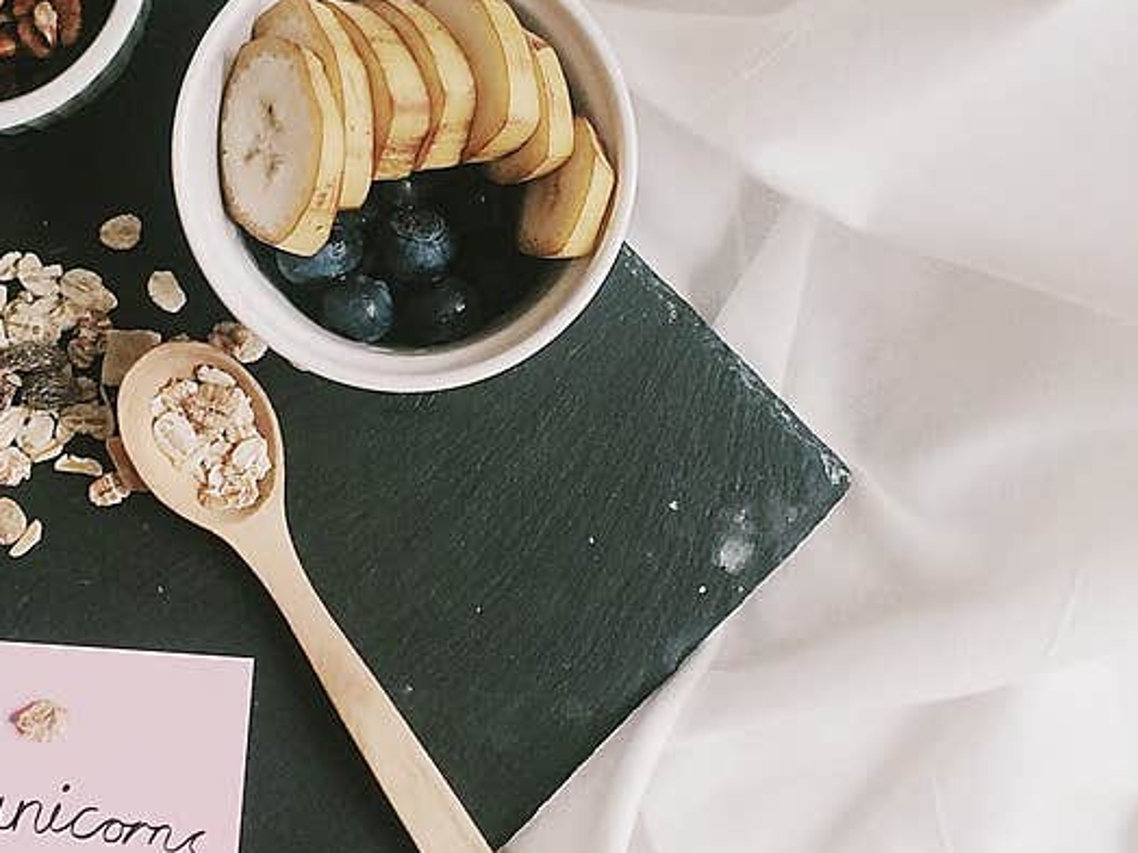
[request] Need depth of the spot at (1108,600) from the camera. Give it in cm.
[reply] Depth: 58.1 centimetres.
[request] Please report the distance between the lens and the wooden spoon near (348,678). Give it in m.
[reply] Estimated at 0.573 metres.
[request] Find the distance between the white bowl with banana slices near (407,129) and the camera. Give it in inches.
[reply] Depth: 20.3 inches.
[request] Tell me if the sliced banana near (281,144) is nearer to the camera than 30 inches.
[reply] yes
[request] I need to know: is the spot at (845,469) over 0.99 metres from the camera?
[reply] no
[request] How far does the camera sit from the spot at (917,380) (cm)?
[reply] The depth is 60.5 centimetres.
